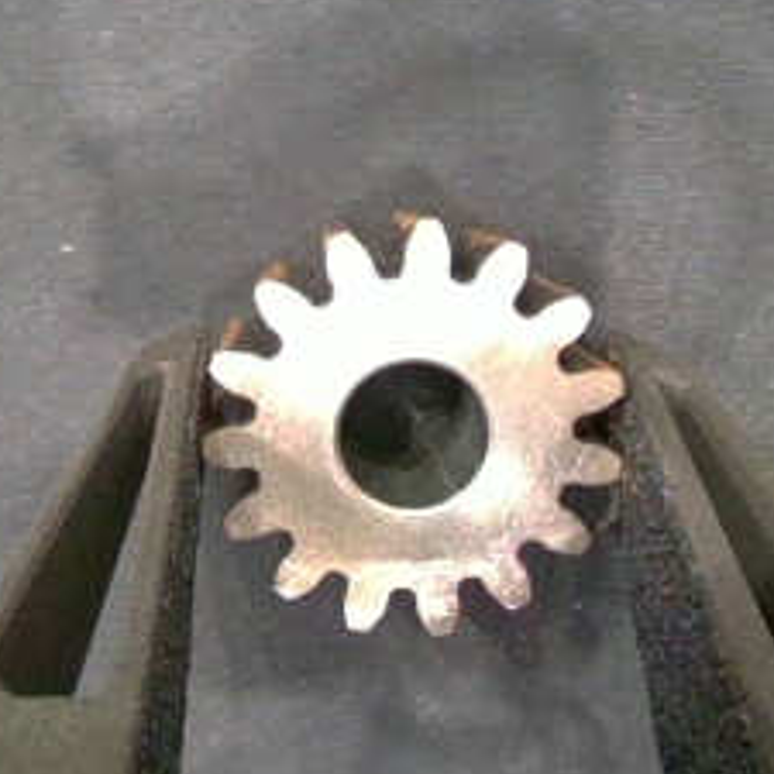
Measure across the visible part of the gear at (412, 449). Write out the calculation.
True size ~ 3.9 cm
Opposite edges: (406, 588), (423, 217)
Apparent size = sqrt((423 - 406)**2 + (588 - 217)**2) = 371 px
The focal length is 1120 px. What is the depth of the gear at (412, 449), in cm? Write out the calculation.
Depth = focal length * true size / apparent size = 1120 * 3.9 / 371 = 11.8 cm
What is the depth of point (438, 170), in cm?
12.8
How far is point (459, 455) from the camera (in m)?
0.12
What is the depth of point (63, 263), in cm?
13.0
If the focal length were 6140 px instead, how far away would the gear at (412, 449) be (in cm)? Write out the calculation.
Depth = focal length * true size / apparent size = 6140 * 3.9 / 371 = 64.5 cm
